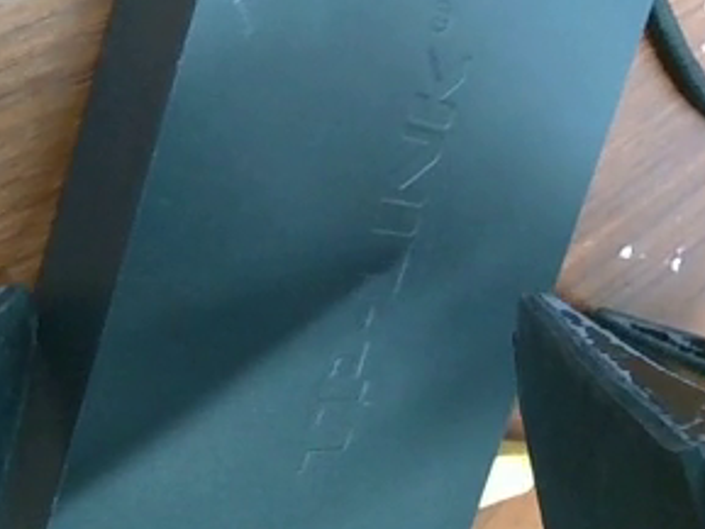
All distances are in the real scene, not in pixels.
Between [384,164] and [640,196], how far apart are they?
117 millimetres

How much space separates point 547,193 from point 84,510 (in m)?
0.10

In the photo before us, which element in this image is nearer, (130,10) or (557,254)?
(130,10)

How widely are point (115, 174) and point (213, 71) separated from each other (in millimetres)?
21

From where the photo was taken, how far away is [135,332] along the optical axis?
0.14 meters

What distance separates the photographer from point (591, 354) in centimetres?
11.6

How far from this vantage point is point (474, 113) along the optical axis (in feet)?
0.55

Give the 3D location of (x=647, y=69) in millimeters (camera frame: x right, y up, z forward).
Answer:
(74, 49, 235)

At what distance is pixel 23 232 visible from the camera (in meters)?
0.15

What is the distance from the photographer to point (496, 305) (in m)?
0.19

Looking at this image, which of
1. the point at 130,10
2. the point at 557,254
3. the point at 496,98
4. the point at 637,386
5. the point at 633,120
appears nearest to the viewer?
the point at 637,386

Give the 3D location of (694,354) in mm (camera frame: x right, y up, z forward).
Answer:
(76, -20, 218)

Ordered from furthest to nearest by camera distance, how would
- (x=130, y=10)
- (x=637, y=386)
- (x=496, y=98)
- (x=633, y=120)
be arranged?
(x=633, y=120), (x=496, y=98), (x=130, y=10), (x=637, y=386)

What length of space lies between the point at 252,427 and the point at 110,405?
0.090 ft

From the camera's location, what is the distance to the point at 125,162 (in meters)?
0.14

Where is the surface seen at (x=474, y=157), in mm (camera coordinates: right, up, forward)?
(22, 19, 171)

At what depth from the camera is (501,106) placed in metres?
0.17

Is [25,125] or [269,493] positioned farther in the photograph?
[269,493]

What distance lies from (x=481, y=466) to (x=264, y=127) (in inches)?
3.89

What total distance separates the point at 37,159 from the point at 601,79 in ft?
0.35

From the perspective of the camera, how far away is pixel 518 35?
0.17 metres

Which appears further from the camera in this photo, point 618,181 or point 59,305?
point 618,181

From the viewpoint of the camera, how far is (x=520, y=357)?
0.485 feet
